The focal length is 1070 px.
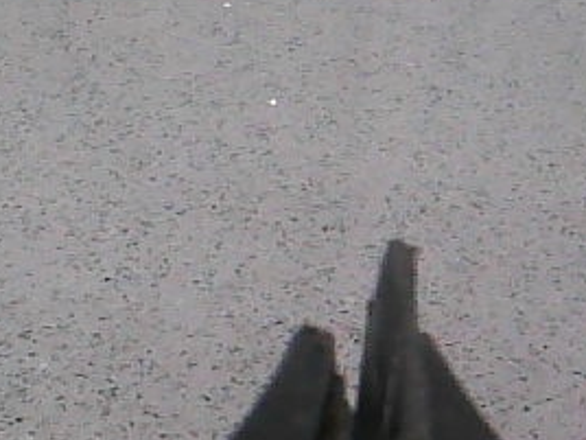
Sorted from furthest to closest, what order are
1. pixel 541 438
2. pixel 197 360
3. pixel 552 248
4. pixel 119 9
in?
pixel 119 9, pixel 552 248, pixel 197 360, pixel 541 438

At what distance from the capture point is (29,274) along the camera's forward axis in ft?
1.349

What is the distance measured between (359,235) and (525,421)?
111 mm

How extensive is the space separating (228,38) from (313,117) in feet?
0.285

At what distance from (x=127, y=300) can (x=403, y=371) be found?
303 millimetres

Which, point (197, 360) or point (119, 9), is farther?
point (119, 9)

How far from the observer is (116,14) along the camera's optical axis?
581mm

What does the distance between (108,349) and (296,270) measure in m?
0.079

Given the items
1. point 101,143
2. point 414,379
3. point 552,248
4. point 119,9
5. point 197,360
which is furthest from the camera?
point 119,9

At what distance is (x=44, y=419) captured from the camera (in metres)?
0.357

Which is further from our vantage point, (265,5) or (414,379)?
(265,5)

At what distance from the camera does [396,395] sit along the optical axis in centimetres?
10.4

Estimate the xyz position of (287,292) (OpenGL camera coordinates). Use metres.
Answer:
(-0.002, -0.027, -0.408)

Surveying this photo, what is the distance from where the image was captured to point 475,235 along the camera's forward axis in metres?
0.440

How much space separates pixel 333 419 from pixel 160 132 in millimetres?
393

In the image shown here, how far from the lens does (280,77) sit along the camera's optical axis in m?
0.534

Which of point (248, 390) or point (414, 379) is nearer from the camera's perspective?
point (414, 379)

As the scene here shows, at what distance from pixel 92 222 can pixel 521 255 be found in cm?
17.3

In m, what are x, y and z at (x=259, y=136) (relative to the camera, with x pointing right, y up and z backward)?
(-0.015, 0.038, -0.491)

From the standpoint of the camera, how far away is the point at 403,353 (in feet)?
0.365

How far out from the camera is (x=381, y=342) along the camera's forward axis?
0.121 m

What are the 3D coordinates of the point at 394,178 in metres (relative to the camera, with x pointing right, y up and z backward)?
(0.045, 0.018, -0.470)

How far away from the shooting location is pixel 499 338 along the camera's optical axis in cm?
39.1
